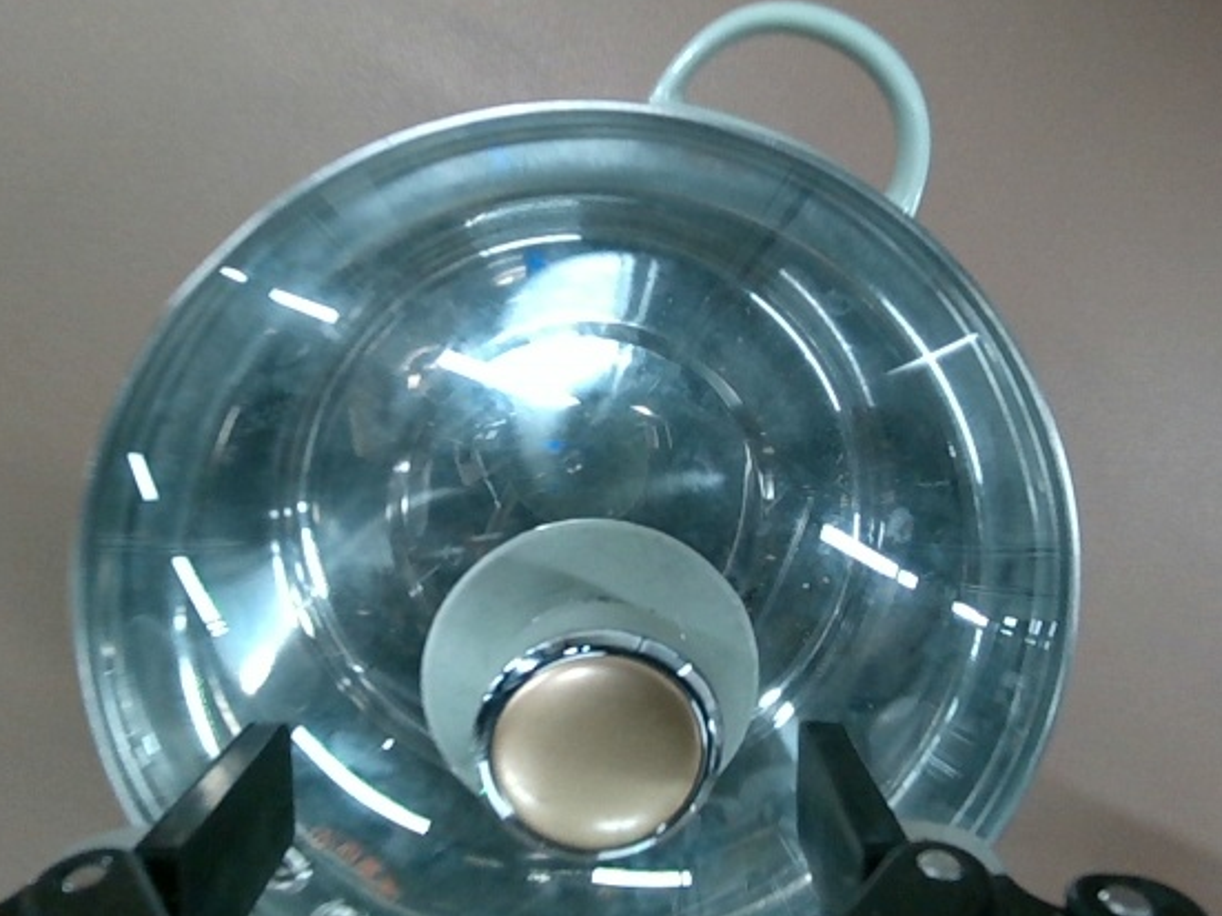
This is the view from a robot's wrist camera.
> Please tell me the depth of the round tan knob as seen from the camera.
roughly 14.9 cm
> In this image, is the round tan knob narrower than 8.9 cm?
yes
